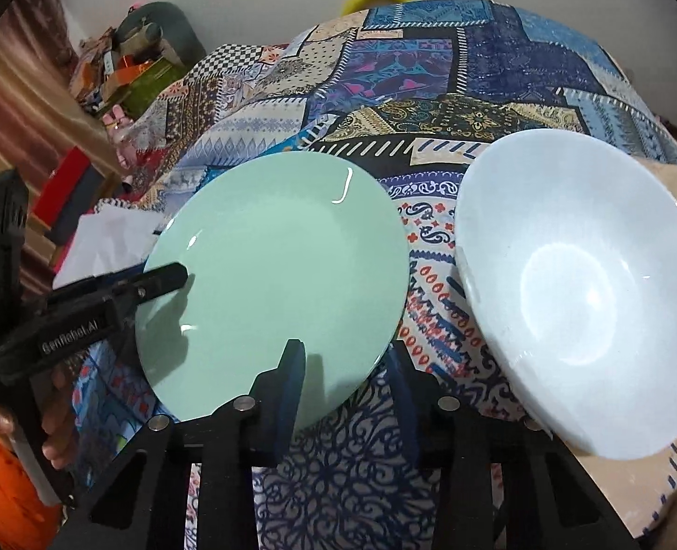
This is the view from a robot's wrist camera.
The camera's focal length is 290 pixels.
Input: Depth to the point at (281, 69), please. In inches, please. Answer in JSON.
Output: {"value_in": 16.4}
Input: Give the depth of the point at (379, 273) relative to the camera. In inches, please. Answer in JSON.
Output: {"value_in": 5.1}
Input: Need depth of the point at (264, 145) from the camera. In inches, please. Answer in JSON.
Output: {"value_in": 13.8}
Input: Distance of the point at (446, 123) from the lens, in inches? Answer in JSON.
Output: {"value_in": 8.0}
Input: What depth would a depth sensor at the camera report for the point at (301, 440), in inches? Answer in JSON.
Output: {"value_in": 4.5}
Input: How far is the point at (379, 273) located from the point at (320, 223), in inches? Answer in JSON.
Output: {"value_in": 1.9}
